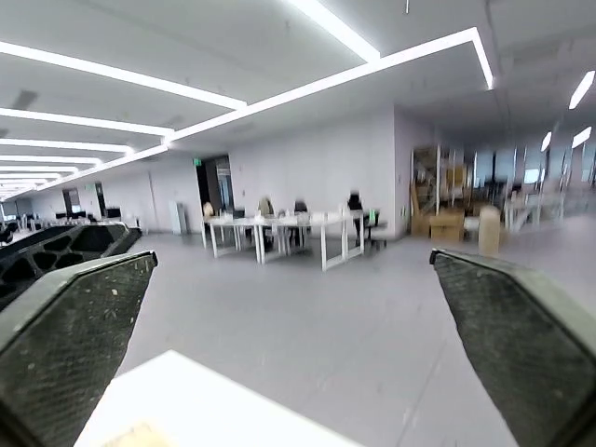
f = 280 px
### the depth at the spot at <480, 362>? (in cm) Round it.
~7 centimeters.

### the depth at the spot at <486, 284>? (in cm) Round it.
~7 centimeters.

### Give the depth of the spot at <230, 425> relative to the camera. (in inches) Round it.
~19 inches.

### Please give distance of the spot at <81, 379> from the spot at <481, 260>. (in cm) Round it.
~10 centimeters.

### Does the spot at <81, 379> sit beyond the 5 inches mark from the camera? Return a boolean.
False

